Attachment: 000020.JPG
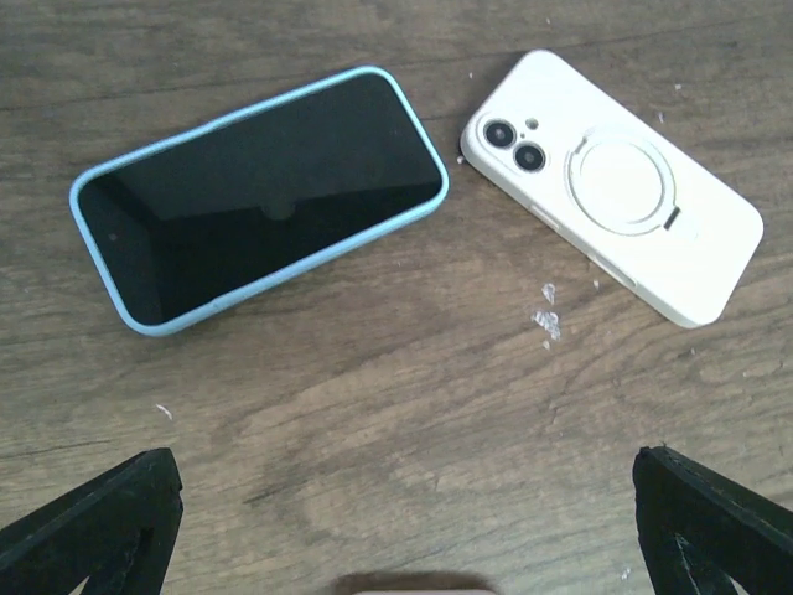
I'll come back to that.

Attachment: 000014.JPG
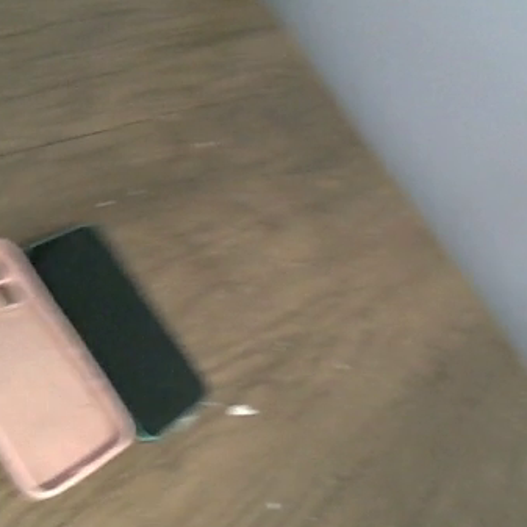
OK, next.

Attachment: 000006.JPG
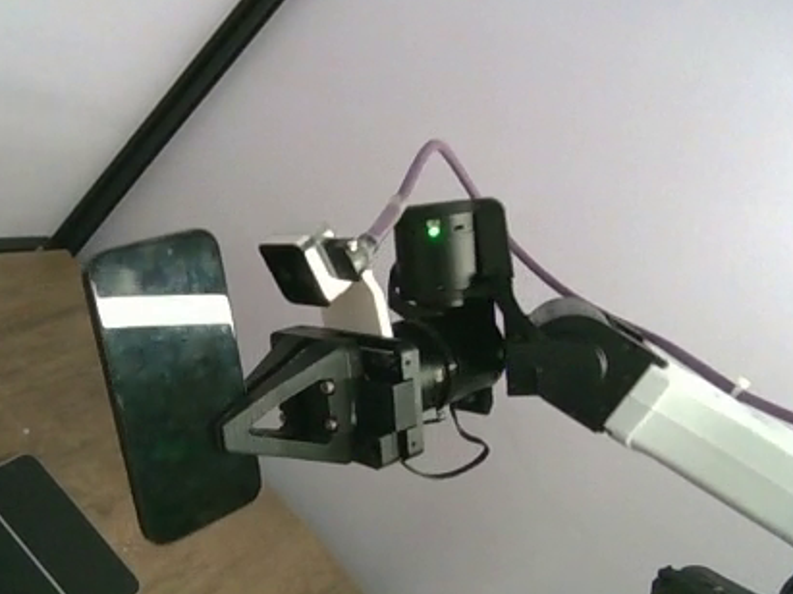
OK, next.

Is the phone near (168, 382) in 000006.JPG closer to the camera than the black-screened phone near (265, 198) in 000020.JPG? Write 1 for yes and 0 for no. 0
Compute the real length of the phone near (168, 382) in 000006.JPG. 0.142 meters.
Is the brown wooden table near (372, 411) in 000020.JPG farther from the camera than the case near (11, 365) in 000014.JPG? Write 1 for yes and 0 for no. 0
